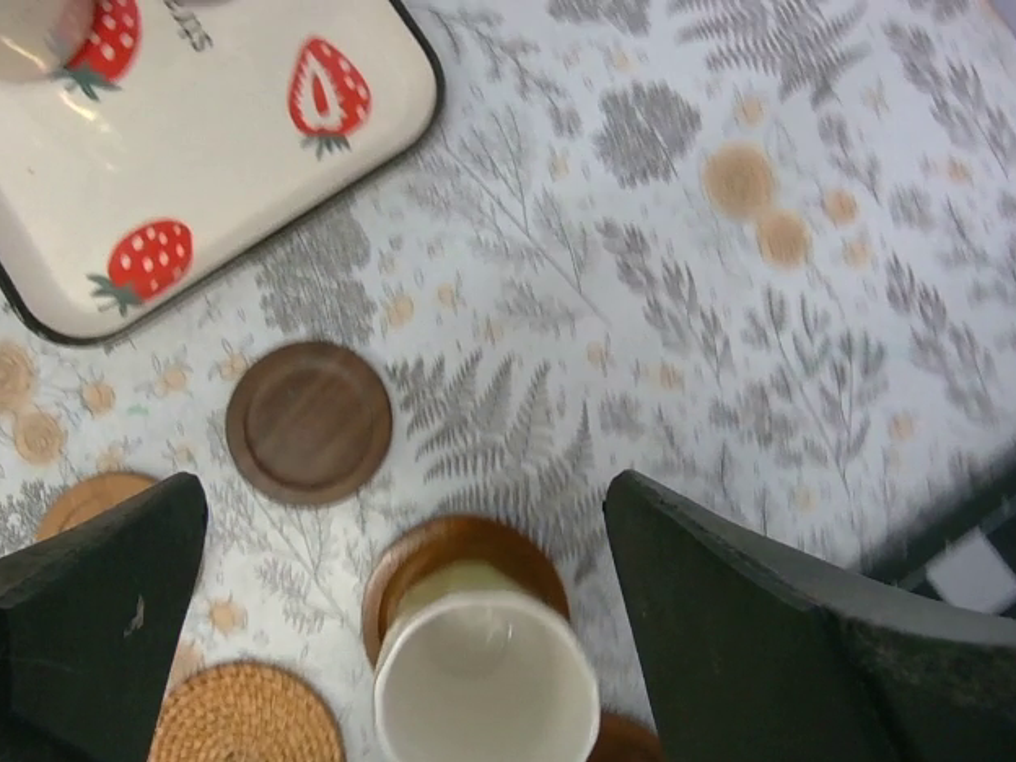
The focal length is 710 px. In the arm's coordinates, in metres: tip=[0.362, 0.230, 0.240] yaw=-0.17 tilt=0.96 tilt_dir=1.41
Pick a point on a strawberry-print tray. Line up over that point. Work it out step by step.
Strawberry-print tray: pixel (126, 170)
Where the gripper would land: (415, 471)
Offset right in the image: about -0.162 m
Offset up in the image: about 0.169 m
Image right, in the arm's axes = (cos(yaw), sin(yaw)) = (cos(-0.17), sin(-0.17)) = (0.986, -0.169)
Image up, in the arm's axes = (-sin(yaw), cos(yaw)) = (0.169, 0.986)
Move = offset right * image right + offset up * image up = -0.162 * (0.986, -0.169) + 0.169 * (0.169, 0.986) = (-0.131, 0.194) m
New position = tip + move = (0.362, 0.230) + (-0.131, 0.194) = (0.231, 0.424) m
Distance to move = sqrt((-0.131)^2 + 0.194^2) = 0.234 m
Lined up to begin with (within 0.02 m)? 0.234 >= 0.02, so no
